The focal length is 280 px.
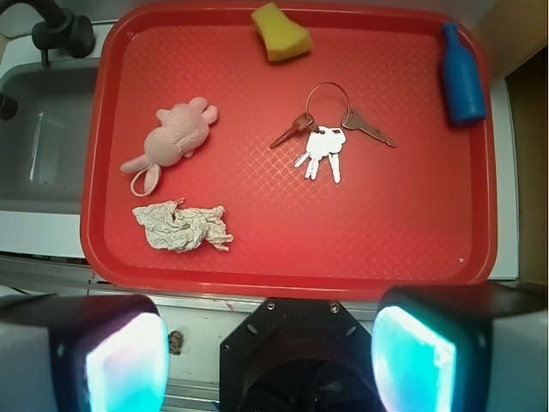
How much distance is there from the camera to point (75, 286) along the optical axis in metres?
0.29

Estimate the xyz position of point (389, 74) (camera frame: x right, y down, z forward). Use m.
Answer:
(0.136, -0.145, 0.292)

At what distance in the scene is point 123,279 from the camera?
268 mm

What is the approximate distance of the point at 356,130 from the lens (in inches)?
11.27

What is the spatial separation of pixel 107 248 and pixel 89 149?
102mm

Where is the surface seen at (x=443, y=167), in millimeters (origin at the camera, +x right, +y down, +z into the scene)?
(187, -43, 280)

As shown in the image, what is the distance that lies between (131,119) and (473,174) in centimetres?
35.9

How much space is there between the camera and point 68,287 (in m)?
0.29

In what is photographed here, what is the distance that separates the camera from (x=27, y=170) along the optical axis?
302 mm

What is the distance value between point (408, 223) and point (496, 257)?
9.0 centimetres

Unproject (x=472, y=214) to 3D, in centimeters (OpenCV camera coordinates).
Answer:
(21.3, 0.4, 27.3)

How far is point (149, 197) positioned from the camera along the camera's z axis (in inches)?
11.24

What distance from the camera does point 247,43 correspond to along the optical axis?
0.30 m

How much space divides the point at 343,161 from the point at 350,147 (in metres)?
0.02

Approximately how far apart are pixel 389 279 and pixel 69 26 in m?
0.43

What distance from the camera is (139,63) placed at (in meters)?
0.30

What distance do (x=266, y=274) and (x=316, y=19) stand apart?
272 millimetres

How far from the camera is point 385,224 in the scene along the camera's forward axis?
0.906 ft
